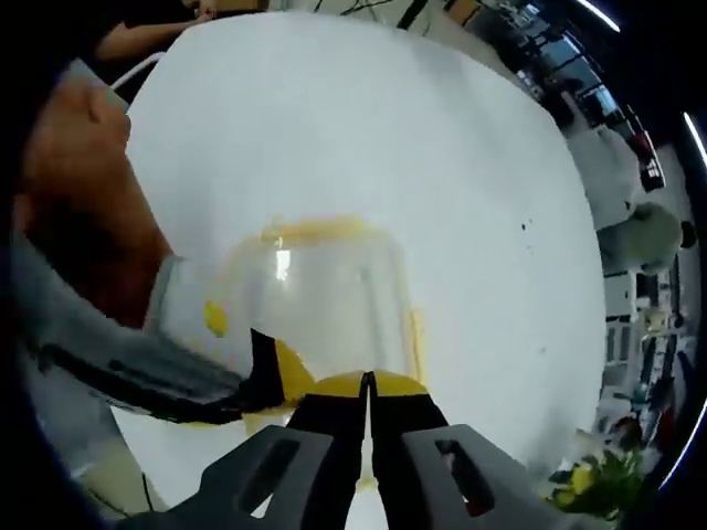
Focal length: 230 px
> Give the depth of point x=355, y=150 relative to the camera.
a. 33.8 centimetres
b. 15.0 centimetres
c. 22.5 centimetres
c
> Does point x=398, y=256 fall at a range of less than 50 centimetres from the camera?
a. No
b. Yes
b
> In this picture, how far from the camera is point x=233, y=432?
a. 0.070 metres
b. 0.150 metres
b
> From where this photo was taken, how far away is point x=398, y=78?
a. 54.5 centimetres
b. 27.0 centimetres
b
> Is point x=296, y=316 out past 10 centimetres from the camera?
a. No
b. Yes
b
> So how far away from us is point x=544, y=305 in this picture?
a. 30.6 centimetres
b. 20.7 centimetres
a
